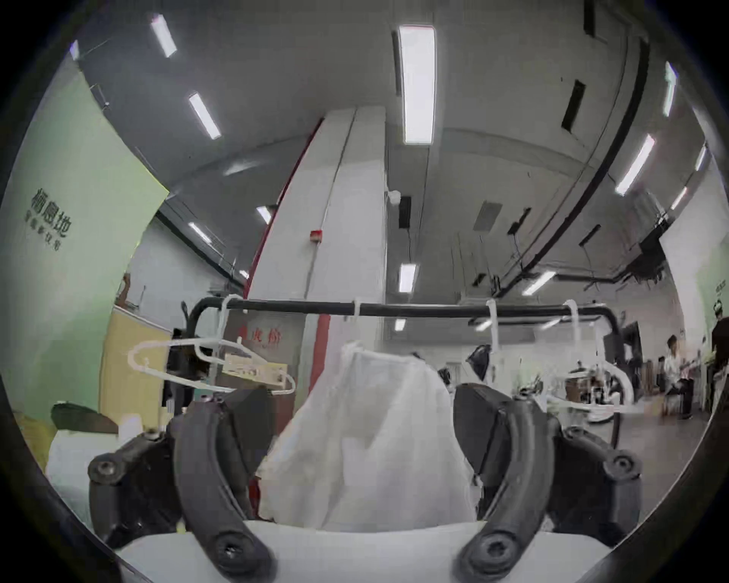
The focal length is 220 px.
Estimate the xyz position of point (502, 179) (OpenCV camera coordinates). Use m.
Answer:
(2.450, -1.999, 3.001)

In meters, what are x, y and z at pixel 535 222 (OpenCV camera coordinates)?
(3.711, -1.514, 3.567)

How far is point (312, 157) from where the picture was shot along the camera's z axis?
7.413 ft

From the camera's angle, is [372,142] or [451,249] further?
[451,249]

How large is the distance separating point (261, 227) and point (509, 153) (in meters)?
5.50

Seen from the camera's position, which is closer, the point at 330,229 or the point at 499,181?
the point at 330,229

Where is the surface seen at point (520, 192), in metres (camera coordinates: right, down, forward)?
(2.949, -1.876, 3.099)

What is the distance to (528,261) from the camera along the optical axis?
4219 millimetres

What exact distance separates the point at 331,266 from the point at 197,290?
18.808 ft

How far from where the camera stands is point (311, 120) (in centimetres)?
277.4

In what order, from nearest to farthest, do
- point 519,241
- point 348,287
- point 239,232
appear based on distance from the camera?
point 348,287 < point 519,241 < point 239,232

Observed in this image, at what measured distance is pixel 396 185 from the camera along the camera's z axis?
350.2 centimetres

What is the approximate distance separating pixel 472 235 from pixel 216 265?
683.5 centimetres

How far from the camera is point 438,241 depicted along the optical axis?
4.66 m

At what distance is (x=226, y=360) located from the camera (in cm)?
111.7

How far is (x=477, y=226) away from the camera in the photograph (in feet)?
13.45

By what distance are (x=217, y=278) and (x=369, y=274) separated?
6252 millimetres

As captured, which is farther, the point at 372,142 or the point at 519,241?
the point at 519,241

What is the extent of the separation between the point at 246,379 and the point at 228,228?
5.21m

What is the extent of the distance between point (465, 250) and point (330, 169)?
390.0 centimetres

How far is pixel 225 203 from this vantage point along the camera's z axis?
160.81 inches

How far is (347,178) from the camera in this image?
199.0 centimetres

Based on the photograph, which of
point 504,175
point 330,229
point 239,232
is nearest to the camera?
point 330,229
